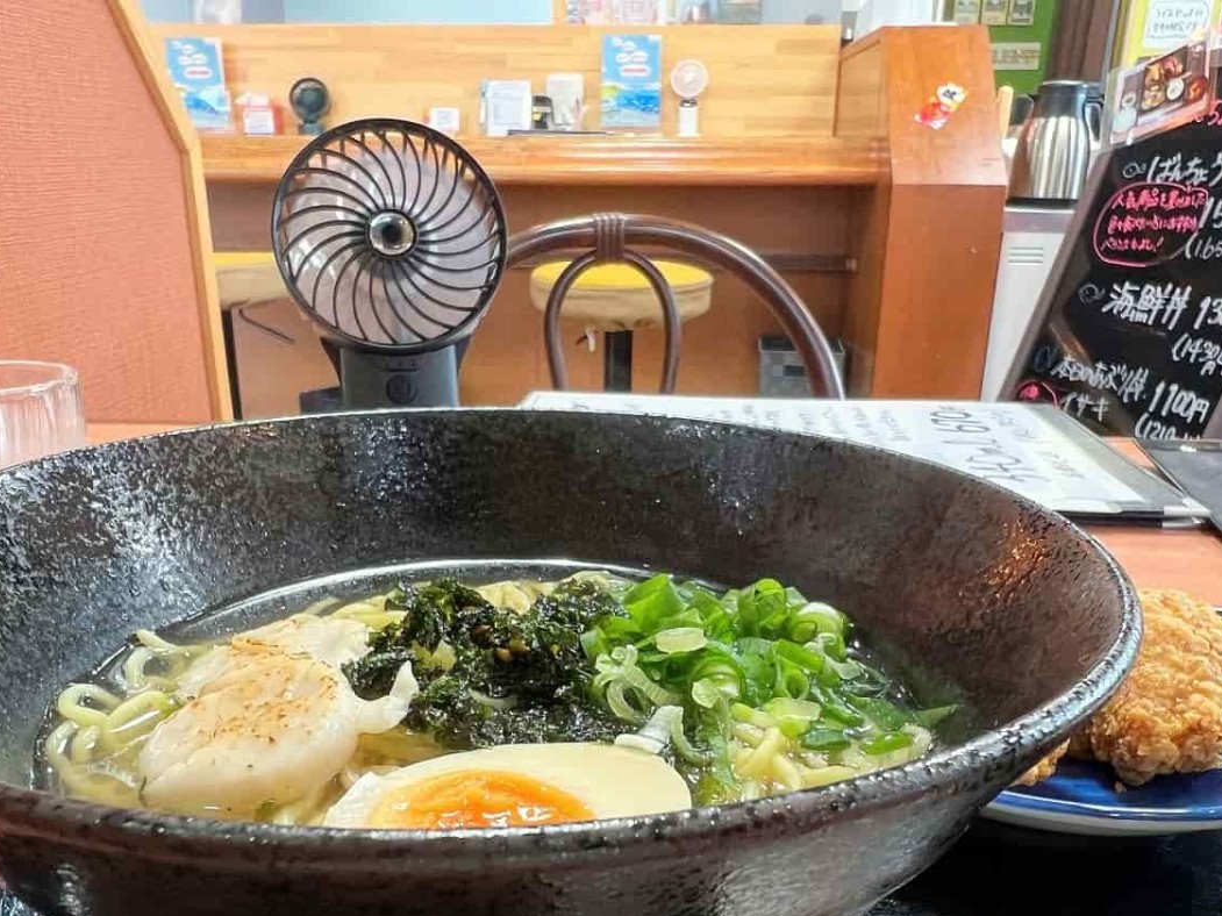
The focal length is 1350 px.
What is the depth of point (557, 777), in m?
0.362
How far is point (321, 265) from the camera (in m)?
0.547
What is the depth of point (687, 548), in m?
0.469
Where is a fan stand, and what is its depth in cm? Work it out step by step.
Pixel: (388, 258)
Edges: (380, 119), (399, 406)
Size in the image = √((399 - 380)² + (406 - 119)²) = 288 px
Physical size ≈ 11.8 cm
Distance = focal length · physical size / size in the image = 1350 · 11.8 / 288 = 55.3 cm
